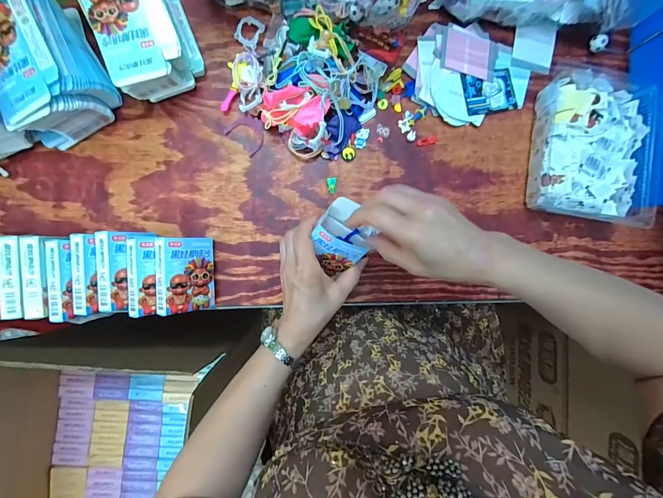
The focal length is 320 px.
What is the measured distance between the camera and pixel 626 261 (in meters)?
0.513

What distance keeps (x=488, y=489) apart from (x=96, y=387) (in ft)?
2.410

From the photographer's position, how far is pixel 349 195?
458 millimetres

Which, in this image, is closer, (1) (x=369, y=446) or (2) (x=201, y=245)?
(1) (x=369, y=446)

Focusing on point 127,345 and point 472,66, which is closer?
point 472,66

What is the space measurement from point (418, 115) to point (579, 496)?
0.445 m

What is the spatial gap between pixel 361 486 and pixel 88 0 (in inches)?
21.51

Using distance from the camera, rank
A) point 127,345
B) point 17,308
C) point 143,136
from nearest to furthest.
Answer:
point 17,308 → point 143,136 → point 127,345

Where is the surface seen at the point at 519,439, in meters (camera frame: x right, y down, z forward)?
(0.128, 0.129, 0.218)

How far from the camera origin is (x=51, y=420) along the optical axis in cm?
62.3

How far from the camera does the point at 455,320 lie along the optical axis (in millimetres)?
493

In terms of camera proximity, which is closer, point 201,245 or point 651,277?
point 201,245

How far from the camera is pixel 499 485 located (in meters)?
0.195

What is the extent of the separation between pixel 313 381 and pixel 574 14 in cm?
64.6

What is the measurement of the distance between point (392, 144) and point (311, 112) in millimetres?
130

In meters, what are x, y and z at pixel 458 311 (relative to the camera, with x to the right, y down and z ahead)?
(0.198, 0.097, 0.502)

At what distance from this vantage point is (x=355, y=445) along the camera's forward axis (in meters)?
0.222

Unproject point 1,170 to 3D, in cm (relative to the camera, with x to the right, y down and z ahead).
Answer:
(-43.1, -10.3, 41.9)

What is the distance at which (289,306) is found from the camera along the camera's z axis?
1.207 ft

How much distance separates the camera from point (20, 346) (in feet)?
1.491

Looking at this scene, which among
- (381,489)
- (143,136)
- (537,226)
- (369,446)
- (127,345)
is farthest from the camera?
(127,345)

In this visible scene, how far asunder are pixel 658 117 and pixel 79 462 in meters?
1.164

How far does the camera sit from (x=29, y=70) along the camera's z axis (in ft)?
1.149
